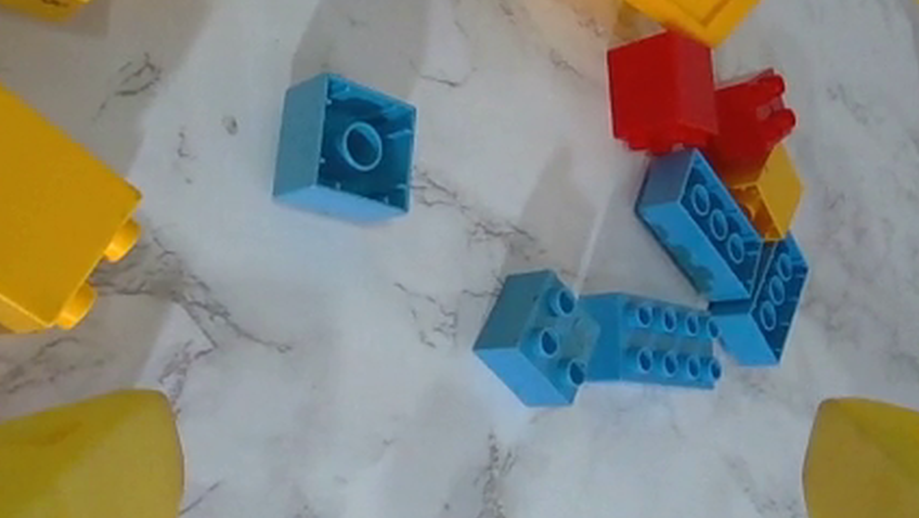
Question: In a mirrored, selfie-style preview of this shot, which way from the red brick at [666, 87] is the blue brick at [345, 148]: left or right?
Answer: right

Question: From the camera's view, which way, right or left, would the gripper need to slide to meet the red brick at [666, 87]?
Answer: right

